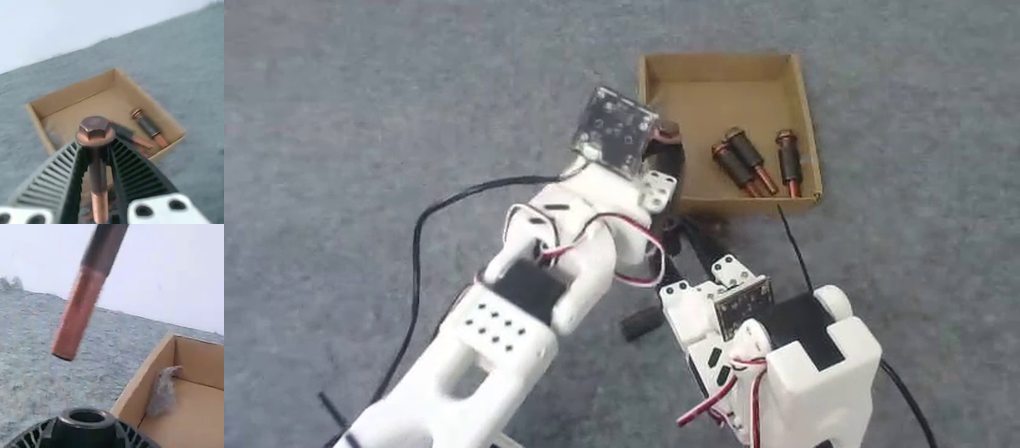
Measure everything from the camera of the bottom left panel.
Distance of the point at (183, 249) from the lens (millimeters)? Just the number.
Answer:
437
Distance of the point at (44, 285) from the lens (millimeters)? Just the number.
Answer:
533
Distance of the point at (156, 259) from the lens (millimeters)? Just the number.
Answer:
455
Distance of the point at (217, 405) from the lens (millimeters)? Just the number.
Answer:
309
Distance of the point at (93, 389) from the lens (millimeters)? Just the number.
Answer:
315
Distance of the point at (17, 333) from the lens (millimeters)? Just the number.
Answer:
399
